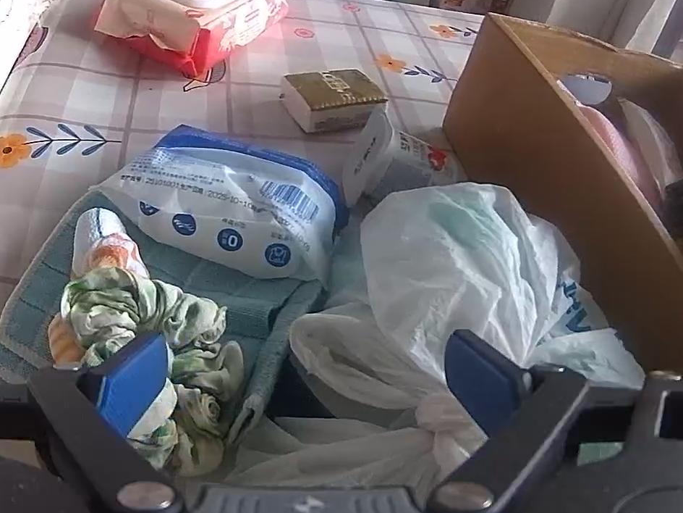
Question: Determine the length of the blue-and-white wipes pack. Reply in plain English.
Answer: The longest side of the blue-and-white wipes pack is approximately 127 millimeters.

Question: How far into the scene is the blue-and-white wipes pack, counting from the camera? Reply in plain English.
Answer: The estimated depth of the blue-and-white wipes pack from the camera is 292 millimeters.

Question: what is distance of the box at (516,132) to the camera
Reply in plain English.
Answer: In camera coordinates, the box at (516,132) has a depth of 368 millimeters.

